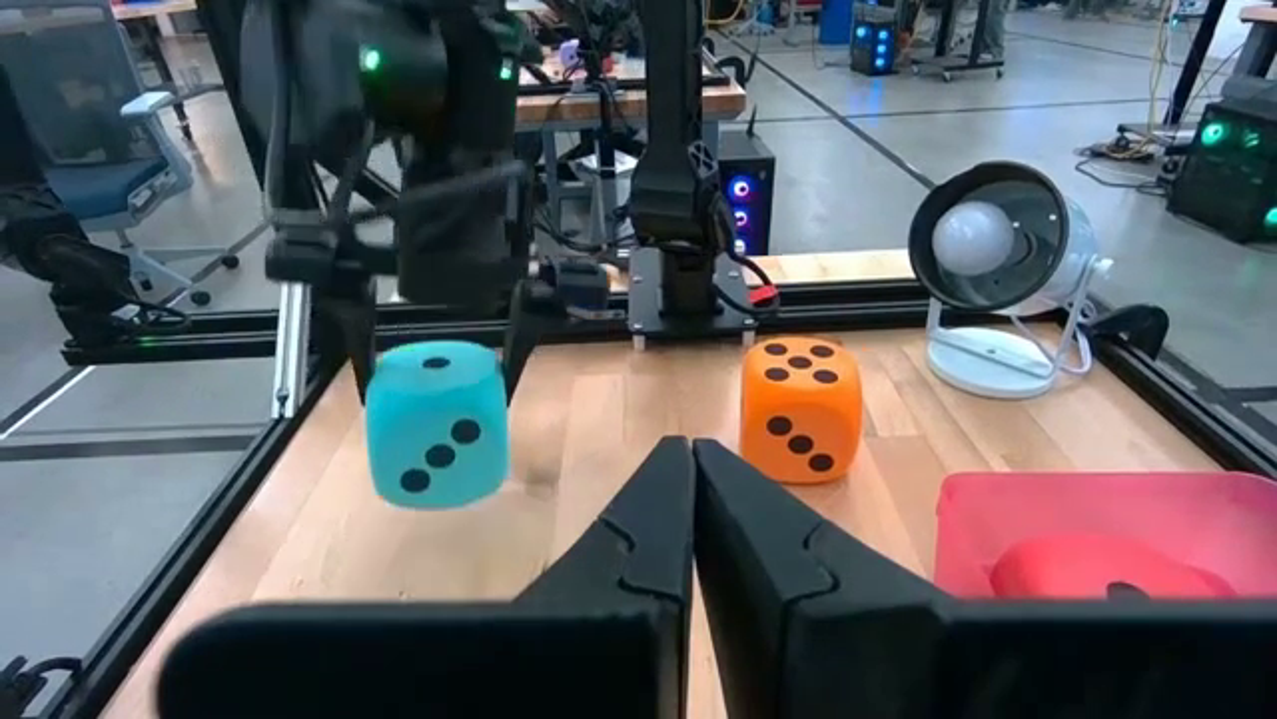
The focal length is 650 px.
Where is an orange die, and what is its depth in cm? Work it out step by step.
Location: (801, 372)
Edge pixels: (801, 338), (801, 482)
Size in the image = 482 − 338 = 144 px
Physical size ≈ 10.4 cm
Distance = focal length × physical size / size in the image = 650 × 10.4 / 144 = 46.9 cm
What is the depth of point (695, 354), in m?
0.630
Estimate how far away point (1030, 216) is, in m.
0.472
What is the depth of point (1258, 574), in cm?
34.1
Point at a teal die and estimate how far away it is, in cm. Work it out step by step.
Location: (435, 388)
Edge pixels: (431, 342), (442, 507)
Size in the image = √((442 − 431)² + (507 − 342)²) = 165 px
Physical size ≈ 10.0 cm
Distance = focal length × physical size / size in the image = 650 × 10.0 / 165 = 39.4 cm
